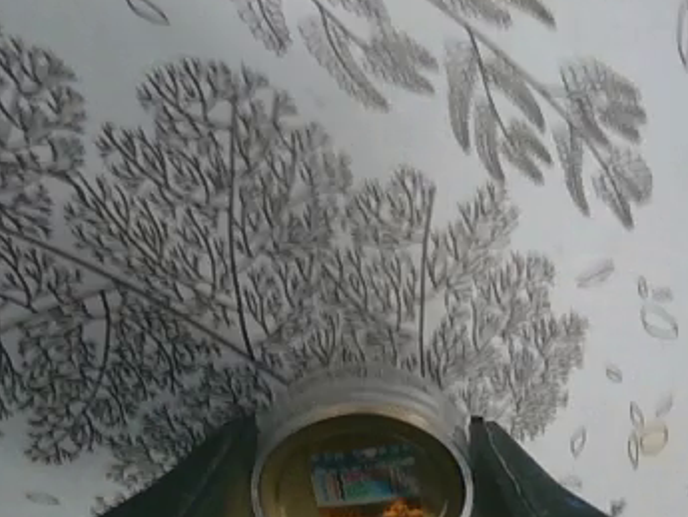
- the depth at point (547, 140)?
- 13.5 centimeters
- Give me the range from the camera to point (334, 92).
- 12.4 centimeters
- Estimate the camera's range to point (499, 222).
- 14.0 centimeters
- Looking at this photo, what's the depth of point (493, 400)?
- 15.8 centimeters
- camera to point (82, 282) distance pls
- 12.9 centimeters
